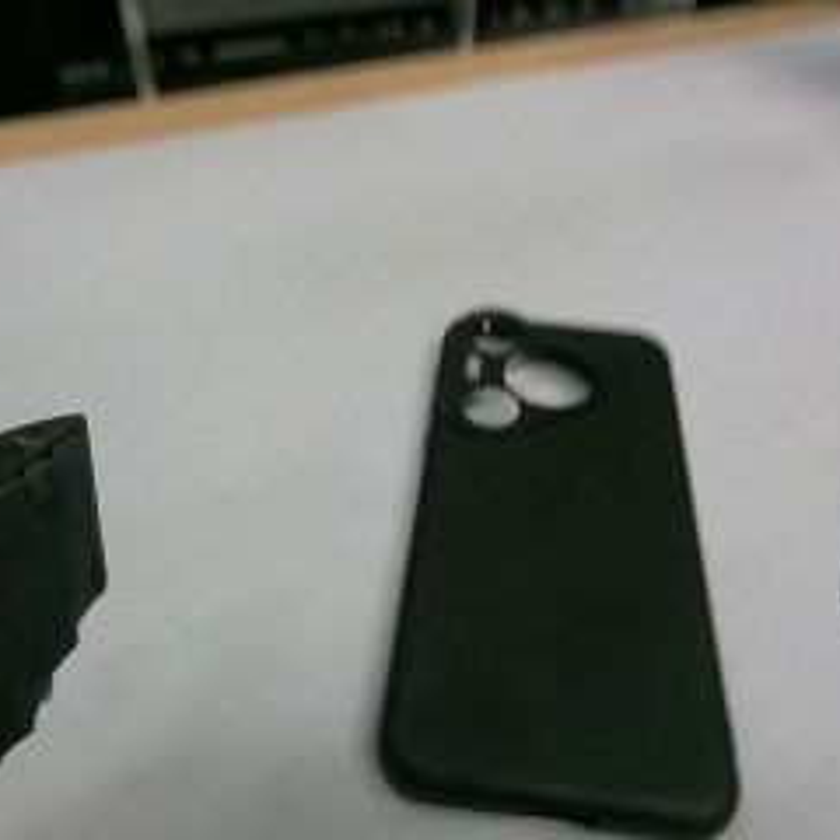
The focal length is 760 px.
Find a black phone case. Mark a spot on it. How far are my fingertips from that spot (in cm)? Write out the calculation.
Where the fingertips would meet: pixel (467, 471), depth ≈ 11.4 cm
Black phone case: pixel (554, 708), depth ≈ 16.9 cm
Ahead = object depth − fingertip depth = 16.9 − 11.4 = 5.5 cm
Right of the fingertips ≈ 2.4 cm
Down from the fingertips ≈ 5.7 cm
Distance = √(ahead² + right² + down²) = √(5.5² + 2.4² + 5.7²) = 8.3 cm
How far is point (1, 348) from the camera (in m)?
0.266
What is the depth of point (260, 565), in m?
0.206
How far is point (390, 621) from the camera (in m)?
0.195
